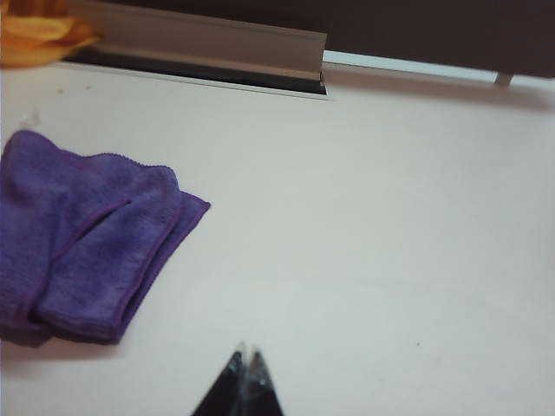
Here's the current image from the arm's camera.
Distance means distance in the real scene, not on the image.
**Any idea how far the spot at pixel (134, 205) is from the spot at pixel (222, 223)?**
roughly 6.6 cm

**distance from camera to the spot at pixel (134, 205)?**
It's about 29.2 cm away.

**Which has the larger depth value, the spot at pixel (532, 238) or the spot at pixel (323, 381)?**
Probably the spot at pixel (532, 238).

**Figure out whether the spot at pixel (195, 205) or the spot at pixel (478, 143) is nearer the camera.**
The spot at pixel (195, 205) is nearer the lens.

